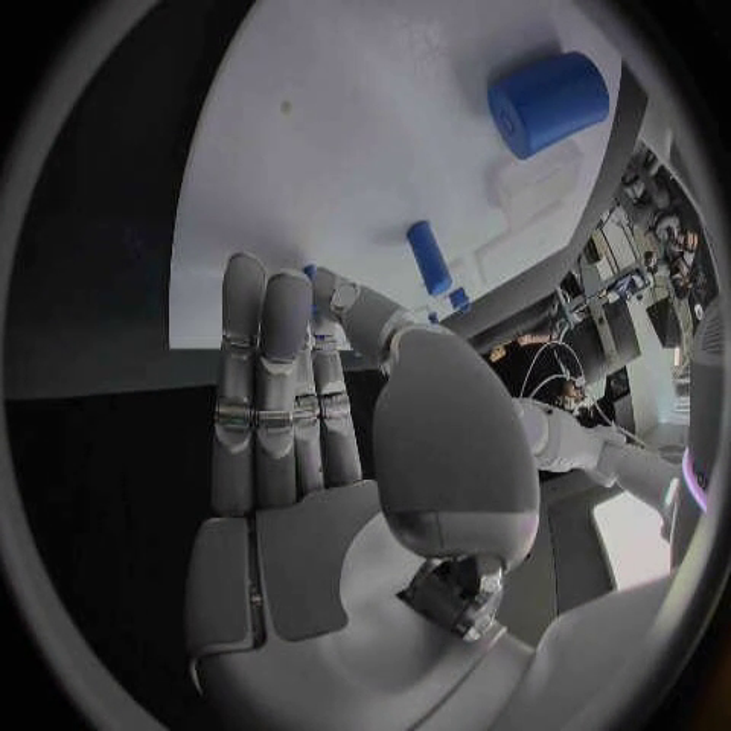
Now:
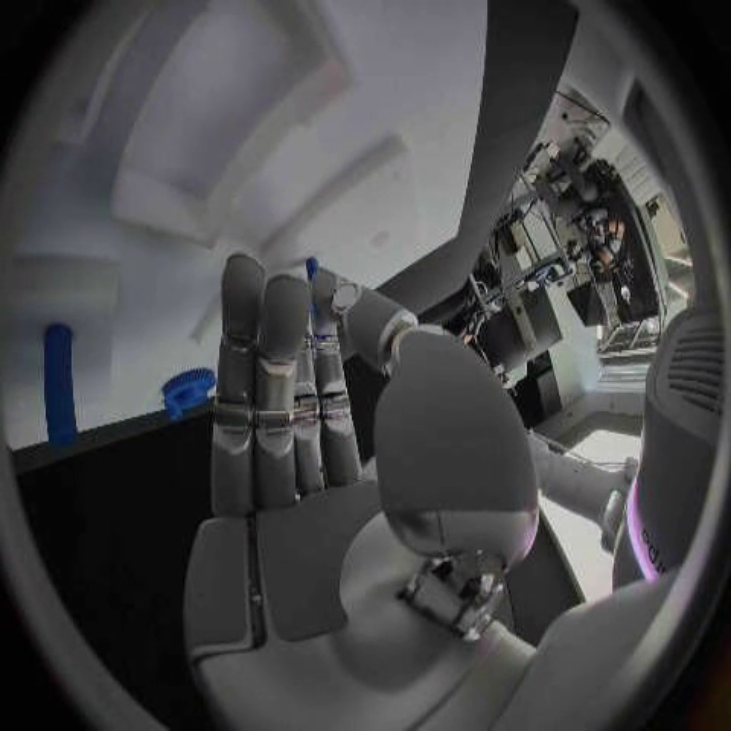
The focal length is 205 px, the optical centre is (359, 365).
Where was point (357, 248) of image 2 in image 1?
[524, 248]
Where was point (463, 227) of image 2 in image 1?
[572, 239]
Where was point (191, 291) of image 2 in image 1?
[456, 248]
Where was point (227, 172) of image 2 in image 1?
[514, 198]
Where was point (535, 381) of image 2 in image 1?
[612, 405]
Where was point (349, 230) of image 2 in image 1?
[528, 237]
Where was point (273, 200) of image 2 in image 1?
[517, 215]
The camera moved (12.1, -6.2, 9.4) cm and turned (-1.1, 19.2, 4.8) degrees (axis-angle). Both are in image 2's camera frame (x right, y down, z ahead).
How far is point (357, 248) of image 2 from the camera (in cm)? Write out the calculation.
In image 1: (524, 248)
Lens distortion: too large to triangulate
Estimated depth ~ 14.6 cm
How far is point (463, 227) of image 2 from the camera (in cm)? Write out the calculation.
In image 1: (572, 239)
Lens distortion: too large to triangulate
Estimated depth ~ 20.2 cm
